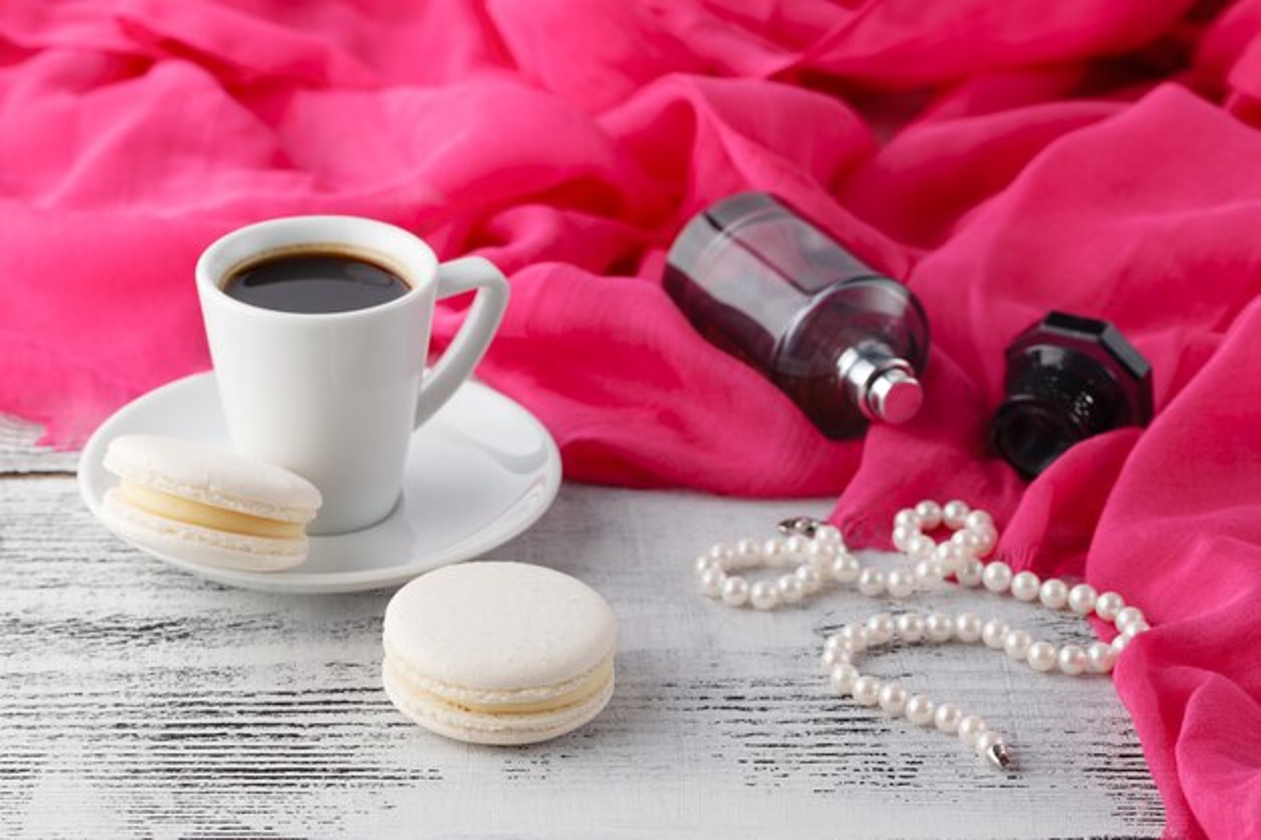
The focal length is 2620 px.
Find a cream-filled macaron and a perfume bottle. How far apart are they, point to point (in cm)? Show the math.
Cream-filled macaron: at (498, 651), depth ≈ 57.1 cm
Perfume bottle: at (800, 313), depth ≈ 68.6 cm
Gap across the image ≈ 10.7 cm
Depth gap = 68.6 - 57.1 = 11.5 cm
Total distance = √(gap across the image² + depth gap²) = √(10.7² + 11.5²) = 15.7 cm
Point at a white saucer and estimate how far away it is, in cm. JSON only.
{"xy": [434, 510], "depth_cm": 64.3}
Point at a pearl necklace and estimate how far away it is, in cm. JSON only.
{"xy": [917, 627], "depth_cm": 62.3}
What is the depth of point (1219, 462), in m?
0.668
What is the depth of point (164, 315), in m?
0.719
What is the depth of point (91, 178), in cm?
76.8
